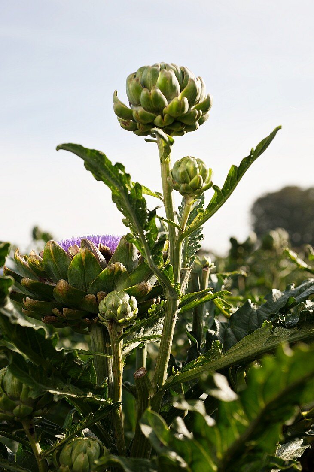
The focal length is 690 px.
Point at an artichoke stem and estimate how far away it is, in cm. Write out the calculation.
Location: (168, 197)
Opposite edges: (158, 136), (176, 280)
Apparent span = √((176 − 158)² + (280 − 136)²) = 145 px
Real span ≈ 14.6 cm
Depth = focal length × real span / apparent span = 690 × 14.6 / 145 = 69.5 cm
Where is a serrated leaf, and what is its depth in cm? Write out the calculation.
Location: (229, 184)
Opposite edges: (182, 238), (279, 126)
Apparent span = √((279 − 182)² + (238 − 126)²) = 148 px
Real span ≈ 14.3 cm
Depth = focal length × real span / apparent span = 690 × 14.3 / 148 = 66.7 cm
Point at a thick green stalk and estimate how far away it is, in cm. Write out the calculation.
Location: (175, 265)
Opposite edges: (157, 409), (162, 141)
Apparent span = √((162 − 157)² + (409 − 141)²) = 268 px
Real span ≈ 26.8 cm
Depth = focal length × real span / apparent span = 690 × 26.8 / 268 = 69.0 cm
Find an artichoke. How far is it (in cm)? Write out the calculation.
Location: (80, 279)
Opposite edges: (12, 291), (150, 270)
Apparent span = √((150 − 12)² + (291 − 270)²) = 140 px
Real span ≈ 15.0 cm
Depth = focal length × real span / apparent span = 690 × 15.0 / 140 = 73.9 cm
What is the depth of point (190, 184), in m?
0.66
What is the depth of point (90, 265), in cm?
73.2
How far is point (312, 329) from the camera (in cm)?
69.2
